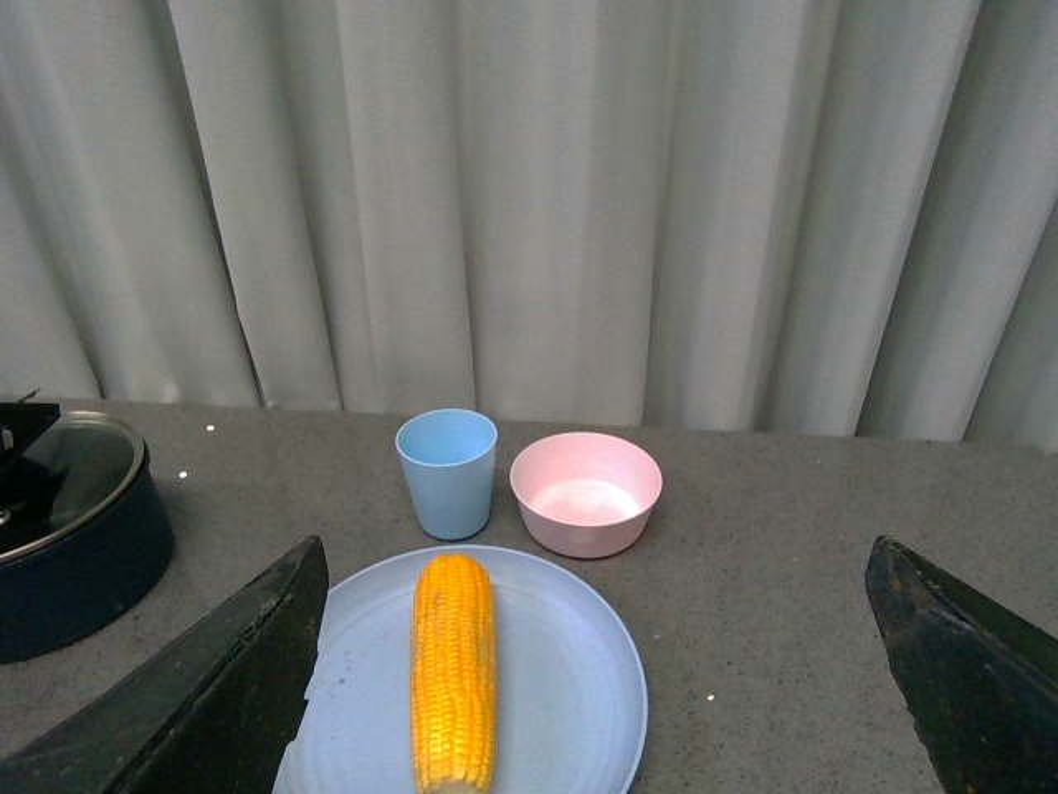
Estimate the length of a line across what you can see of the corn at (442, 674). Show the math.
Real size ~ 4.7 cm
Endpoints: (412, 674), (495, 674)
Size in pixels = 495 - 412 = 83 px
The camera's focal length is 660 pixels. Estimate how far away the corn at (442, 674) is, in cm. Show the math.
Distance = focal length * real size / size in pixels = 660 * 4.7 / 83 = 37.4 cm
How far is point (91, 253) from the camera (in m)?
0.63
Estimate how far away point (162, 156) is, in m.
0.56
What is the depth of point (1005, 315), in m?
0.58
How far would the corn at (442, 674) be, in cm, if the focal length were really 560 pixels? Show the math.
Distance = focal length * real size / size in pixels = 560 * 4.7 / 83 = 31.7 cm
